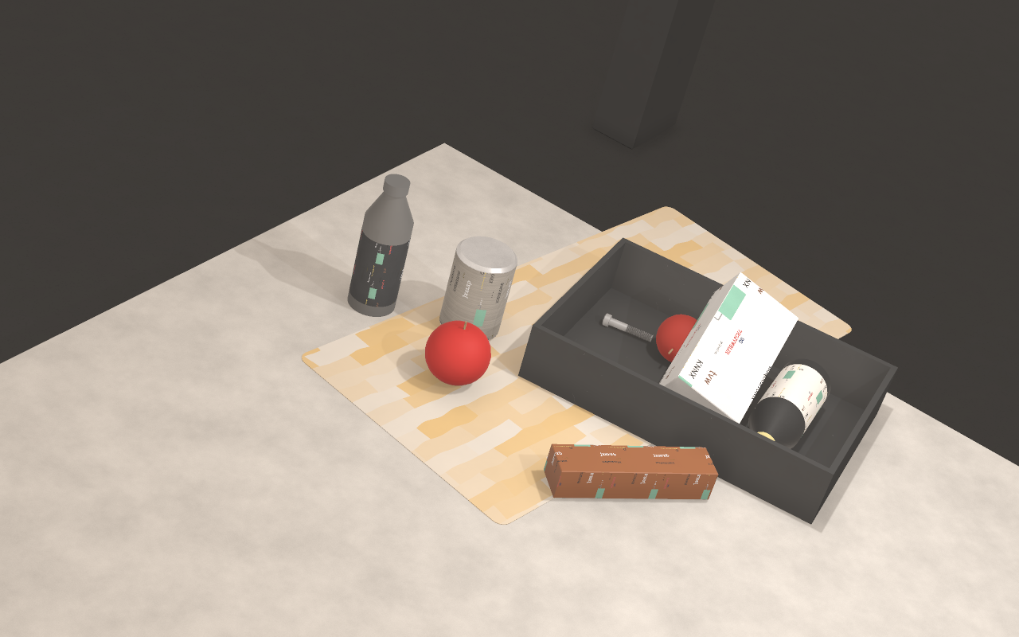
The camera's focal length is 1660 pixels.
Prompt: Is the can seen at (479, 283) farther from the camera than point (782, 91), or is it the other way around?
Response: point (782, 91)

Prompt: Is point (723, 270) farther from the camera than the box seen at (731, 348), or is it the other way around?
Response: point (723, 270)

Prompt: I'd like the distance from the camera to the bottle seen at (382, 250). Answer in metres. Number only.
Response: 1.93

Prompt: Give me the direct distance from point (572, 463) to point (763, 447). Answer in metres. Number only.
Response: 0.22

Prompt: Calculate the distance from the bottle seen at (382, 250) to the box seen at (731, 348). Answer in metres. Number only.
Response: 0.42

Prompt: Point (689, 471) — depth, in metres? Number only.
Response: 1.82

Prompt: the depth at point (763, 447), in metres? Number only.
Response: 1.84

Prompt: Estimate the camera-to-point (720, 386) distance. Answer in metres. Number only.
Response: 1.89

